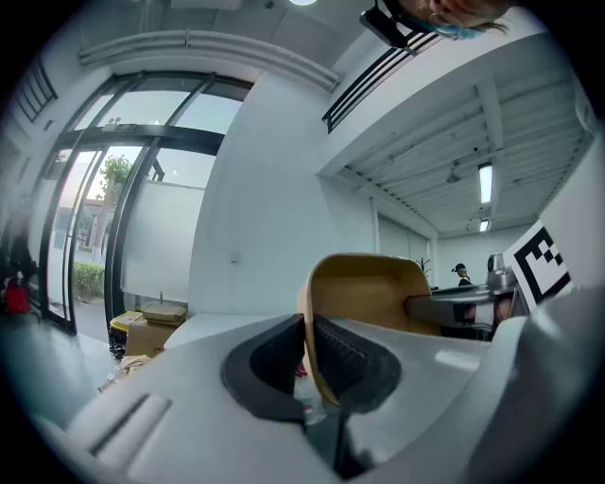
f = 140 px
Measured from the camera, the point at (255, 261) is 1.2 metres away.
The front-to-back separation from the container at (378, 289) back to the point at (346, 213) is 1.7 metres.
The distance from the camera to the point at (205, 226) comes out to 1.0 metres.
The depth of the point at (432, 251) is 3.7 metres.
